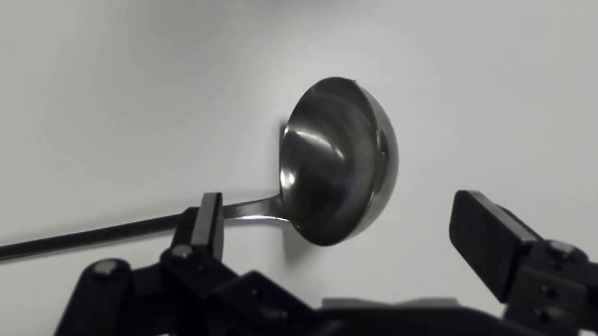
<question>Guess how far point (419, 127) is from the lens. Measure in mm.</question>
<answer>About 299 mm from the camera.</answer>
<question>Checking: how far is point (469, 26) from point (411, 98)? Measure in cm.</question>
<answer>Somewhere around 7.7 cm.</answer>
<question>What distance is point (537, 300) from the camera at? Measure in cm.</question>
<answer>Point (537, 300) sits about 9.6 cm away.</answer>
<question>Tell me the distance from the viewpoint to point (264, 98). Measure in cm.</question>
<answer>27.3 cm, roughly.</answer>
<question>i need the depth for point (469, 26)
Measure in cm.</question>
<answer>Somewhere near 32.4 cm.</answer>
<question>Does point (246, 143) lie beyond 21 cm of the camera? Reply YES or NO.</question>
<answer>YES.</answer>
